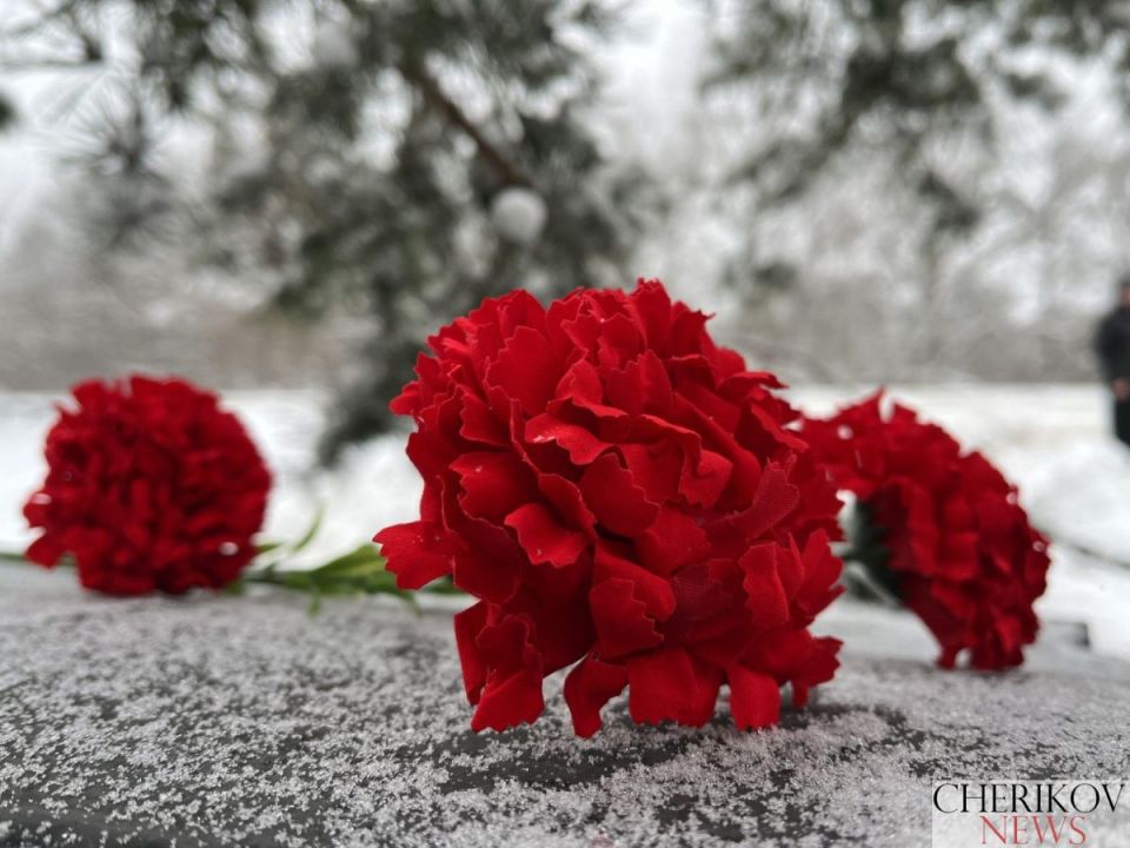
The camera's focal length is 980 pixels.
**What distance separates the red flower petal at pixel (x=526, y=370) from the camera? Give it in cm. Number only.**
18.1

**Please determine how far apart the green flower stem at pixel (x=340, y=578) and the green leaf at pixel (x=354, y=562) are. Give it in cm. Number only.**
1.0

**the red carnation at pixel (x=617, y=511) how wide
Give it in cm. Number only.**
7.5

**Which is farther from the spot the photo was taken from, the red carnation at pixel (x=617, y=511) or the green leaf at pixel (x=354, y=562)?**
green leaf

